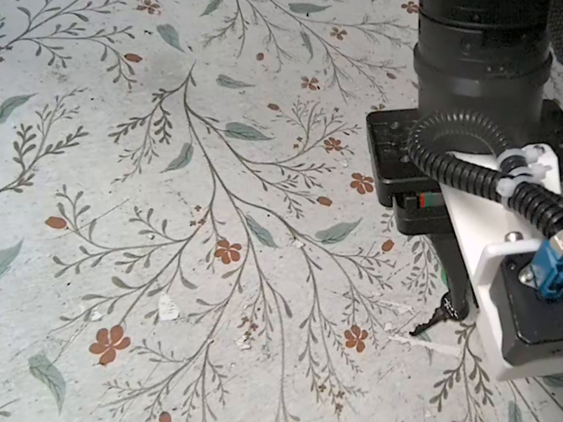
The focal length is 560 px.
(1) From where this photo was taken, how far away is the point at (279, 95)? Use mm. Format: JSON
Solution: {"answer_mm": 419}
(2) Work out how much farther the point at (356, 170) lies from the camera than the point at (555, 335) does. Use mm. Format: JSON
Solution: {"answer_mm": 209}
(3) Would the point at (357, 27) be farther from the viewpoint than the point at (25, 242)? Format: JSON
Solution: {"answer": true}
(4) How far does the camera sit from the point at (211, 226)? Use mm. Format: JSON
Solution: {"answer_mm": 354}
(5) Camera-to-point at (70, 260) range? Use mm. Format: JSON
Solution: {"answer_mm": 341}
